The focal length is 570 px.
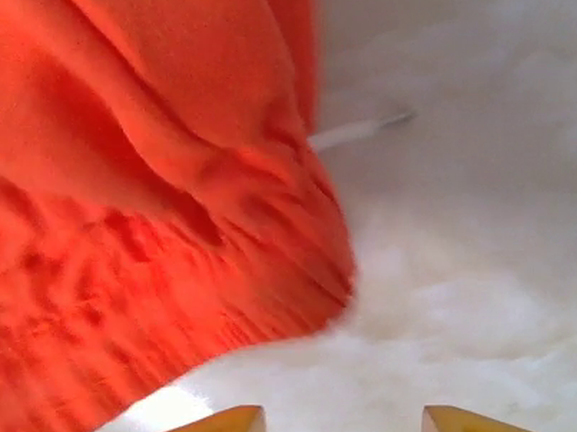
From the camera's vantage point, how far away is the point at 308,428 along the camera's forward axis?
0.182 metres

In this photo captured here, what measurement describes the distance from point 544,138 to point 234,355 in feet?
0.386

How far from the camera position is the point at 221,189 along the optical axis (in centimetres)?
13.9

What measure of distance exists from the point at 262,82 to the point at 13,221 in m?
0.081

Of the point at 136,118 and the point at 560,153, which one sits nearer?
the point at 136,118

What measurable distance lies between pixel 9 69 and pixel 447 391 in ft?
0.504

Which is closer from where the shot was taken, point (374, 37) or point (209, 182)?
point (209, 182)

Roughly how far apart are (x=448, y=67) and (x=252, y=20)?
66 mm

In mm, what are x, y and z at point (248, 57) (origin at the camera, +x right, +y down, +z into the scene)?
(-9, -36, 130)

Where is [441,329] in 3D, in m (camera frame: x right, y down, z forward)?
(0.049, 0.036, 0.175)

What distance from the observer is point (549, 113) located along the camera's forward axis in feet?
0.539

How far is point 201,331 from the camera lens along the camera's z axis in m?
0.157

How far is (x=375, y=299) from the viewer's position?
0.175 metres

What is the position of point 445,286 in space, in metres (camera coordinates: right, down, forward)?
(0.050, 0.022, 0.173)

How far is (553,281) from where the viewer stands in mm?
171

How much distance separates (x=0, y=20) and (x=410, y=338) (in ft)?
0.459

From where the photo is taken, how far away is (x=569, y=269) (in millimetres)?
171

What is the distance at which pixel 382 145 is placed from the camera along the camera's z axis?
0.168m

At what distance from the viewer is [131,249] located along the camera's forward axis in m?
0.158

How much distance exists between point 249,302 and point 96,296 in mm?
45
